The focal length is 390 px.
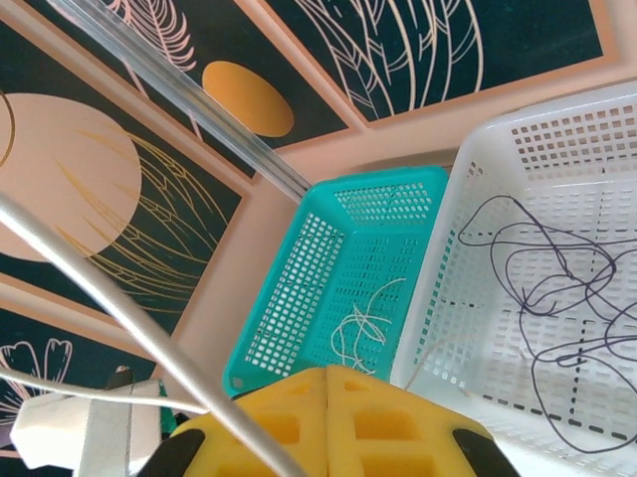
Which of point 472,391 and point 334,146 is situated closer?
point 472,391

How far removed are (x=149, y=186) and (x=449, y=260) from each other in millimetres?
519

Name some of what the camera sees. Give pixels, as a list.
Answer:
- pale cable (119,315)

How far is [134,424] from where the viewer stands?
132mm

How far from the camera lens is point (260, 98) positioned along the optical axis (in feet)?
2.203

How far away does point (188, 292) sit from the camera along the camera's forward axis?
731 mm

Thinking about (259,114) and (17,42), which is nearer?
(17,42)

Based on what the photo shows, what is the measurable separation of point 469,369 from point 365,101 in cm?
39.3

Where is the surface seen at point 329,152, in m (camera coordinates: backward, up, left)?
(-0.739, 0.169, -0.022)

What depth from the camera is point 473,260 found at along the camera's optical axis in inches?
17.61

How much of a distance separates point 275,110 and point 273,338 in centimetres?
38.6

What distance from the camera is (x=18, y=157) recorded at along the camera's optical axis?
0.559 metres

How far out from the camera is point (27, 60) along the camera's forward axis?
56.4 centimetres

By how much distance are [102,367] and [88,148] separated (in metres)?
0.352

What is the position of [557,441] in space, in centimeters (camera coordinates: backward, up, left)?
(-35.4, -18.2, -21.8)

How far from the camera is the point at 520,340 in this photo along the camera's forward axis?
1.360 feet

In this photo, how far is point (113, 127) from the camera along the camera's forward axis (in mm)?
643

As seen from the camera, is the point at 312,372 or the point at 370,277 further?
the point at 370,277
